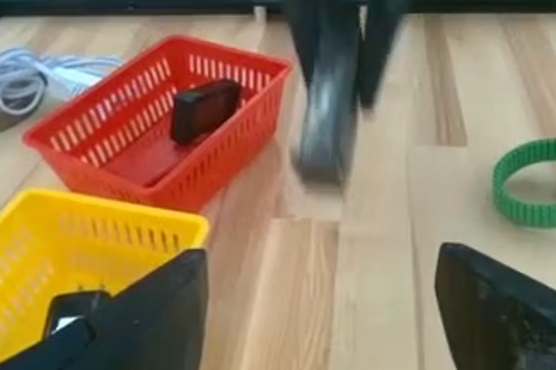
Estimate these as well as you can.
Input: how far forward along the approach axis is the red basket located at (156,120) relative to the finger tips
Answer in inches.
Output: Only counting the approach direction, the red basket located at (156,120) is forward of the fingertip plane by 12.7 in.
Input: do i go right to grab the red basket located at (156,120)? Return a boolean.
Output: false
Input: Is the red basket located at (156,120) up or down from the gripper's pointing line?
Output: In the end effector's frame, the vertical direction toward the red basket located at (156,120) is down.
